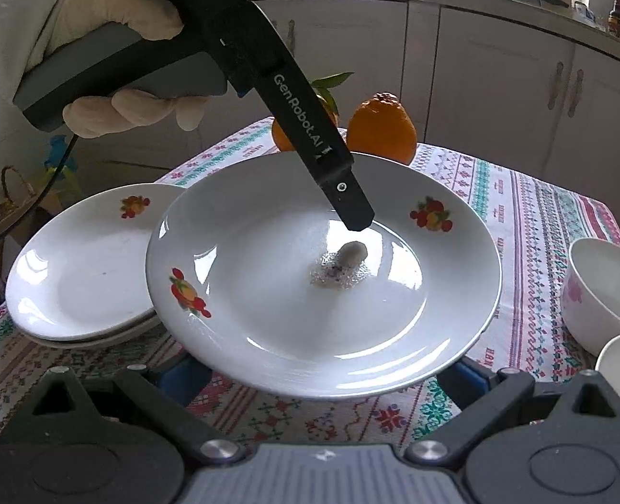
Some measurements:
1. closer one? the spot at pixel (x=597, y=278) / the spot at pixel (x=520, y=205)
Format: JSON
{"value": "spot at pixel (x=597, y=278)"}
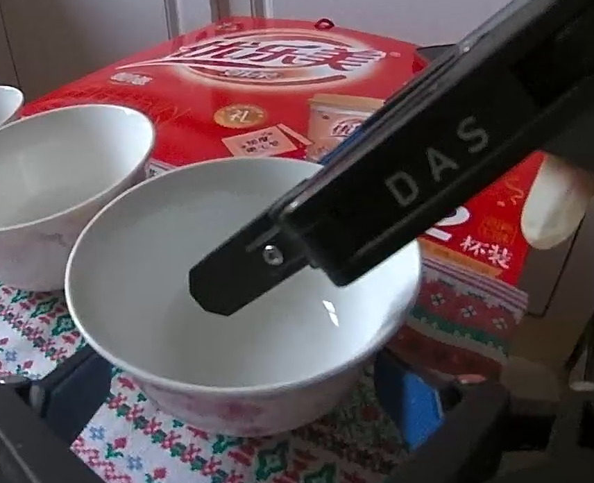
2. closer one? the spot at pixel (x=75, y=145) / the spot at pixel (x=223, y=196)
Format: JSON
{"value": "spot at pixel (x=223, y=196)"}
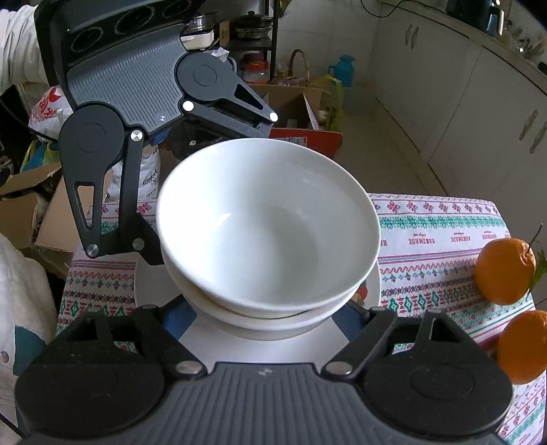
3. closer one? the spot at pixel (x=249, y=78) / the spot at pixel (x=286, y=353)
Format: JSON
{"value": "spot at pixel (x=286, y=353)"}
